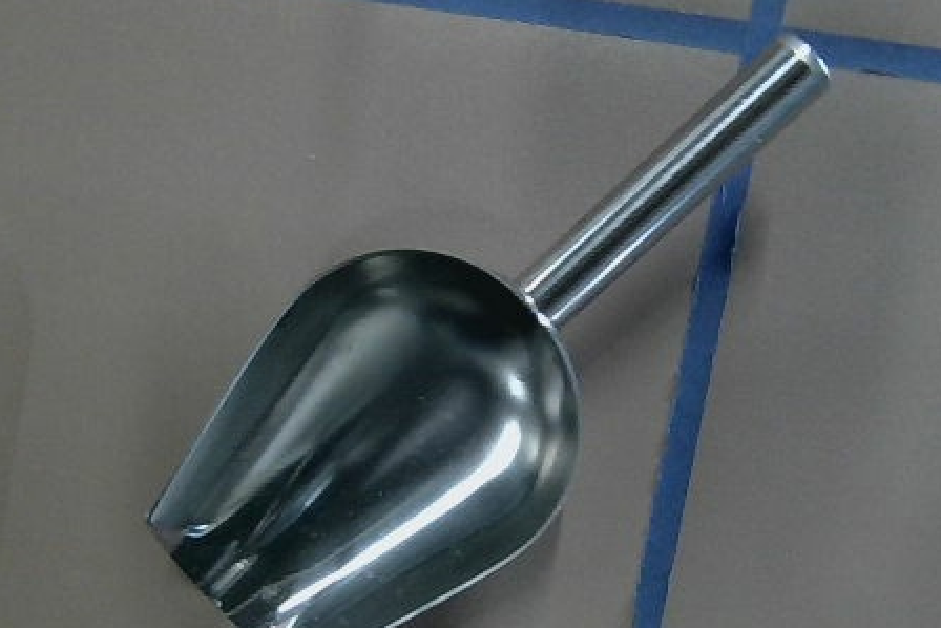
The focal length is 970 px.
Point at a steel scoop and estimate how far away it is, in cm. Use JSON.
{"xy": [387, 454], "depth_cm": 27.3}
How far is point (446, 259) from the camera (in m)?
0.254
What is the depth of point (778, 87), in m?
0.233
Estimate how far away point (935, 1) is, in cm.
27.7
